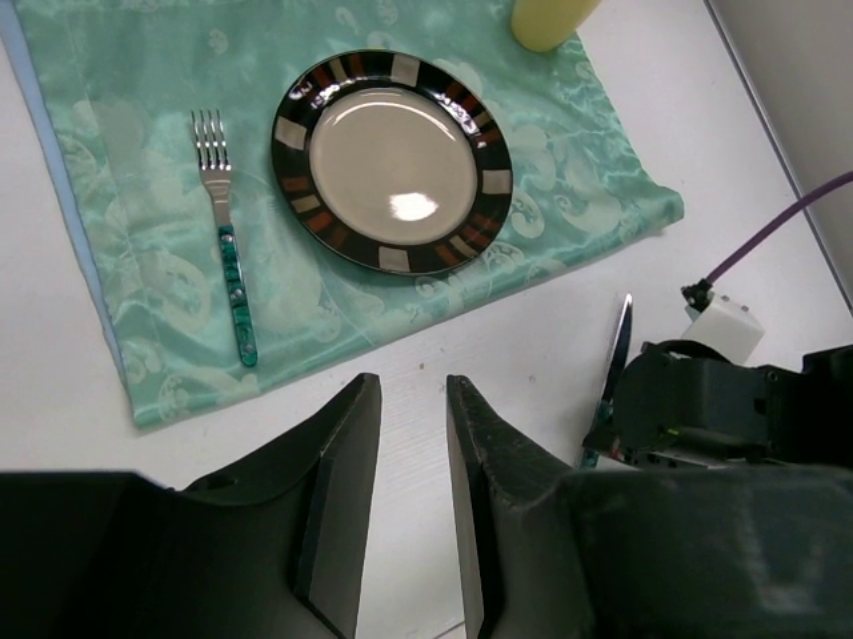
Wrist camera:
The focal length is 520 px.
The distance between the lens and the yellow cup is 53.9cm.
The distance between the lens and the plate is 48.2cm.
Going straight from the yellow cup at (543, 23) to the green cloth at (125, 67) covers 39.9cm.
Width-wise, the plate comes in at 22.2cm.
